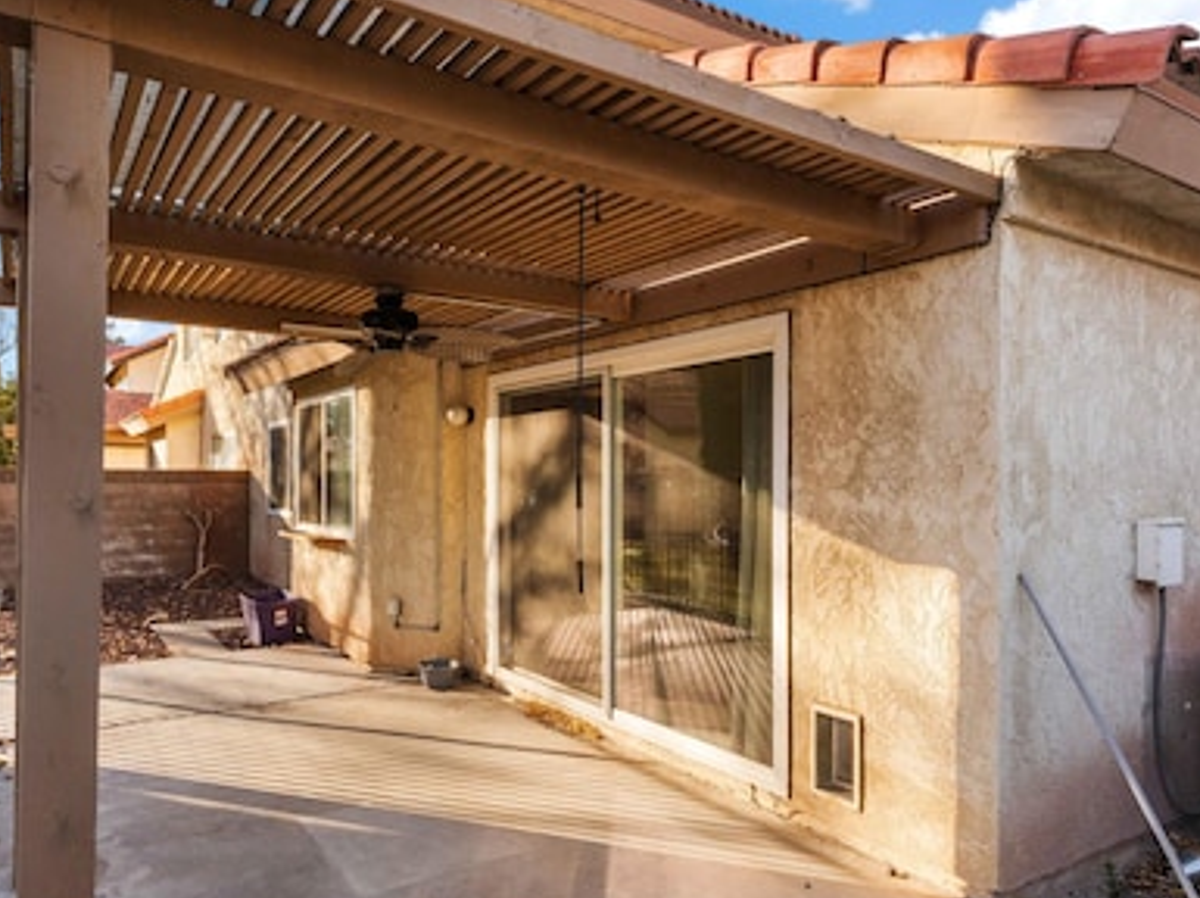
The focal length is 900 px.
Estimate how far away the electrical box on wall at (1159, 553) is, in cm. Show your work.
Edge pixels: (1159, 517), (1159, 589)
Physical size ≈ 32.6 cm
Apparent size = 589 − 517 = 72 px
Distance = focal length × physical size / apparent size = 900 × 32.6 / 72 = 407.5 cm
